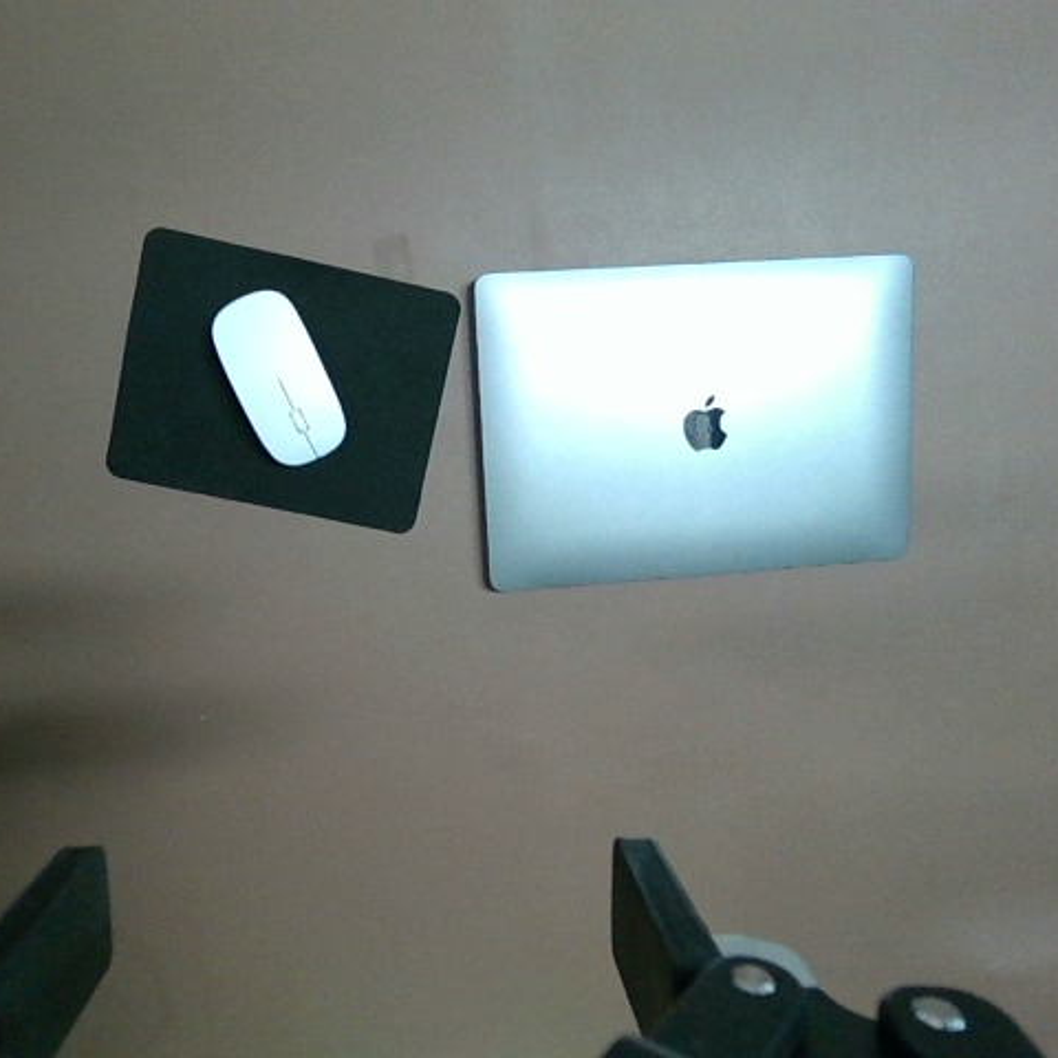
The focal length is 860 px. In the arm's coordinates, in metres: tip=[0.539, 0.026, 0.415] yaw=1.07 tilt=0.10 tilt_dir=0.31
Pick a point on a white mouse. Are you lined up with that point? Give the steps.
White mouse: at (272, 364)
Going straight down, the gripper lands at: (360, 535)
Error right in the picture ≈ -0.053 m
Error up in the picture ≈ 0.113 m
Picture right, in the arm's axes = (cos(yaw), sin(yaw)) = (cos(1.07), sin(1.07)) = (0.480, 0.877)
Picture up, in the arm's axes = (-sin(yaw), cos(yaw)) = (-0.877, 0.480)
Move = error right · picture right + error up · picture up = -0.053 · (0.480, 0.877) + 0.113 · (-0.877, 0.480) = (-0.125, 0.008) m
Target = tip + move = (0.539, 0.026) + (-0.125, 0.008) = (0.414, 0.034) m
Distance to move = √((-0.125)² + 0.008²) = 0.125 m
Lined up (within 0.02 m)? 0.125 ≥ 0.02, so no
